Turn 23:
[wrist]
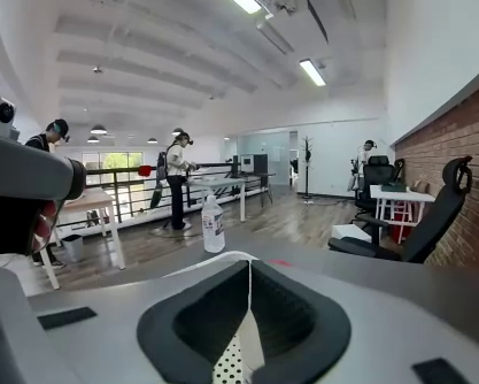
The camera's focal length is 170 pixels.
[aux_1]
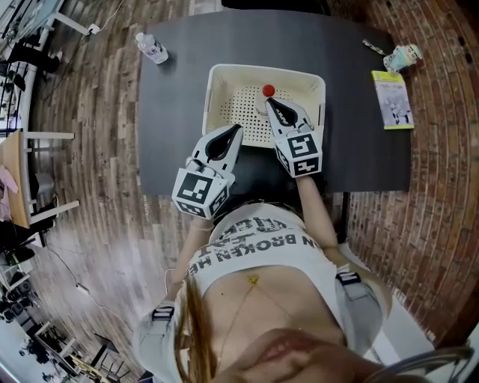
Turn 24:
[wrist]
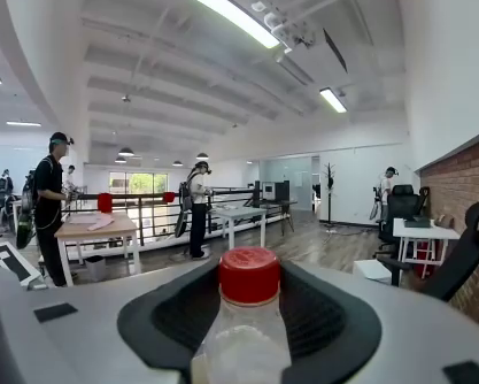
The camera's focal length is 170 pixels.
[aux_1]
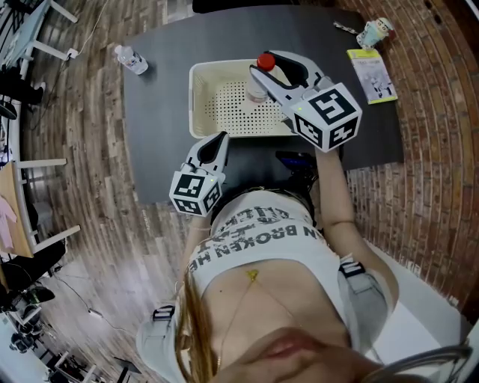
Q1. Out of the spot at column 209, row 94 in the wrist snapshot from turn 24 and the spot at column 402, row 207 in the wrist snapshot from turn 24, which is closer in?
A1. spot at column 402, row 207 in the wrist snapshot from turn 24

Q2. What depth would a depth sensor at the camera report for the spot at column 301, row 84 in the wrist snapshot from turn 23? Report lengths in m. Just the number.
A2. 4.44

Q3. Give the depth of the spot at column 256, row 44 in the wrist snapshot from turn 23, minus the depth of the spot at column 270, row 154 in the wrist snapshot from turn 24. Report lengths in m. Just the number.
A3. -3.13

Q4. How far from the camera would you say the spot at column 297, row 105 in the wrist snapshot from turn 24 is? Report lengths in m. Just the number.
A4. 4.35

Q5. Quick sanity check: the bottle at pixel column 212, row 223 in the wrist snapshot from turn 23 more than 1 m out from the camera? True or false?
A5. false

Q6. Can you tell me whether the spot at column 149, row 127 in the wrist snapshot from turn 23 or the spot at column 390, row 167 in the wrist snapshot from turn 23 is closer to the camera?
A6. spot at column 390, row 167 in the wrist snapshot from turn 23

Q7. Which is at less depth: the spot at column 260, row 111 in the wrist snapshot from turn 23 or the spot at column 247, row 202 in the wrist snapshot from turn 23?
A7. spot at column 247, row 202 in the wrist snapshot from turn 23

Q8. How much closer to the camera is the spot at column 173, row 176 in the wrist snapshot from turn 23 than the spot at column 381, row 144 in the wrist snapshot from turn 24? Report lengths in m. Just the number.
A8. 0.90

